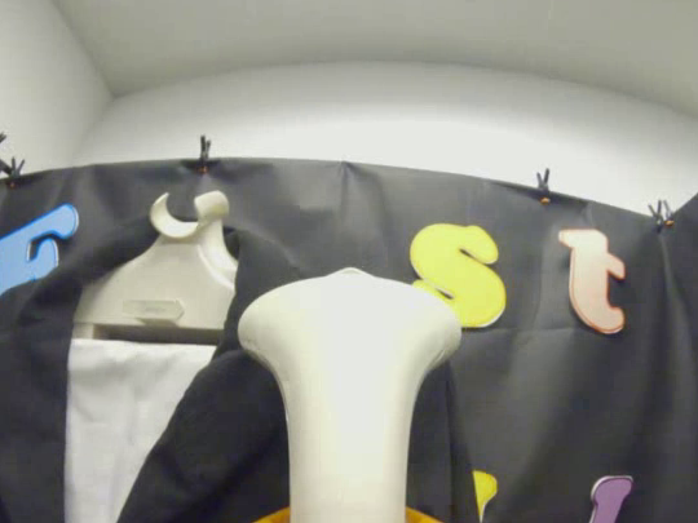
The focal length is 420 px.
1. hey which is further back, the steamer located at (347, 495) or the dark jacket located at (31, 442)
the dark jacket
2. The spot at (146, 231) closer than the spot at (234, 143)? Write 1 for yes and 0 for no.
1
3. which of the spot at (38, 509) and the spot at (522, 137) does the camera see from farther away
the spot at (522, 137)
4. Let me know the depth of the spot at (239, 275). In cm, please. A rough figure will do. Say it as you would aloud.
twenty-eight centimetres
5. Length of the straight line joining the dark jacket located at (31, 442) and the steamer located at (347, 495) in cm? A rough figure will do. Say it as you would aloud.
twenty-one centimetres
6. Looking at this photo, what's the depth of the spot at (277, 63) in cm? A rough figure will do. Say it as you would aloud.
one hundred eighty-one centimetres
7. I want to know how far the spot at (277, 63) is from the spot at (146, 231). In cm, please. A rough figure will do. Say it as you would aloud.
one hundred eighty-seven centimetres
